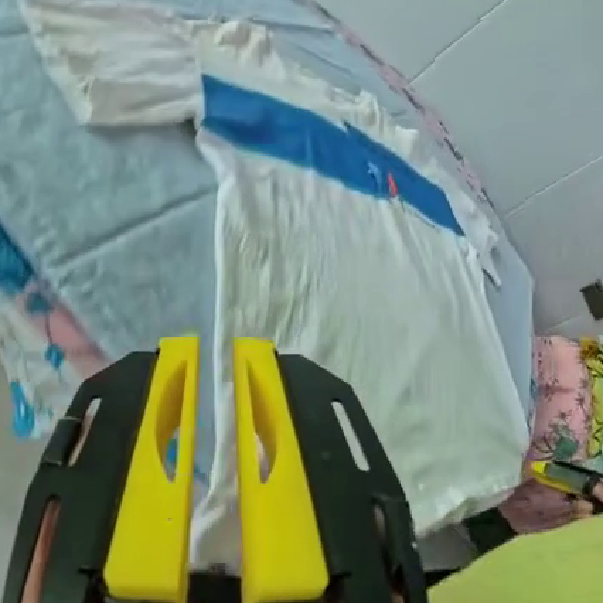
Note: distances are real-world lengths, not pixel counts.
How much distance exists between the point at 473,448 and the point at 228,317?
1.522 feet

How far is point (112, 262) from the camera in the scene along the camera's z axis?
324 millimetres

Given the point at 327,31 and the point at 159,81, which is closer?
the point at 159,81

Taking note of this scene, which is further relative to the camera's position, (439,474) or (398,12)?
(398,12)

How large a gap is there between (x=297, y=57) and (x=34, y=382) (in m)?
0.885

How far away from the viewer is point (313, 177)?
1.999 feet

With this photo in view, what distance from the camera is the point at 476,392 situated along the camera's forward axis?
0.673 meters

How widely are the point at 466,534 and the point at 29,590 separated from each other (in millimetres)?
2629

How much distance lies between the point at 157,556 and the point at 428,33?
1763 mm

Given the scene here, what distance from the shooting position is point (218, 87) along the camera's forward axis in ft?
1.842

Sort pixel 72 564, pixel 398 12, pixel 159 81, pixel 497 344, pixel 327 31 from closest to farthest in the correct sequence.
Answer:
pixel 72 564 → pixel 159 81 → pixel 497 344 → pixel 327 31 → pixel 398 12

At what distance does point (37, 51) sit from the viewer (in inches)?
14.59

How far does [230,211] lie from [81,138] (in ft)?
0.600

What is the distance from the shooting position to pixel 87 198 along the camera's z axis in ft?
1.092

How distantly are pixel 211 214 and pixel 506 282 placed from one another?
36.53 inches

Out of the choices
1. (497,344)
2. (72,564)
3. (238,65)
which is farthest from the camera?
(497,344)

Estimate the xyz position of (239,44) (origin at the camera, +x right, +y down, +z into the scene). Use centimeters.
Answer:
(-9.4, -49.3, 68.0)

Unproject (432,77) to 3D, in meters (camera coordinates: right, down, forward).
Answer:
(0.550, -0.885, 1.452)

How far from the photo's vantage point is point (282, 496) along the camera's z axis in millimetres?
73

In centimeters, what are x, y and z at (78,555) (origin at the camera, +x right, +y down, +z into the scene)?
(-3.7, 4.4, 5.2)

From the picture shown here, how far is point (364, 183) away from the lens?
71.2cm

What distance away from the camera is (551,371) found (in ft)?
5.368

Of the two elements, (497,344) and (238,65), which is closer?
(238,65)
